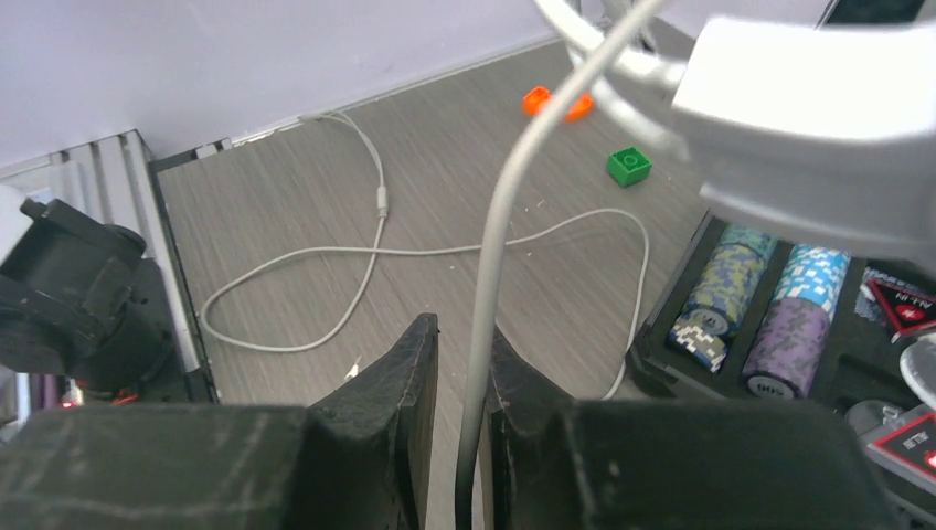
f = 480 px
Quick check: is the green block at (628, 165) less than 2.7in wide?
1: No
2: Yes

2

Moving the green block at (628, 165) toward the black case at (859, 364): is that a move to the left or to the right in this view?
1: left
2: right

2

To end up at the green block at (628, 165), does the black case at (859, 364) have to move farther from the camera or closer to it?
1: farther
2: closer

1

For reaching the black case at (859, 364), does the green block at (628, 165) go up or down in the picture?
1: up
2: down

2

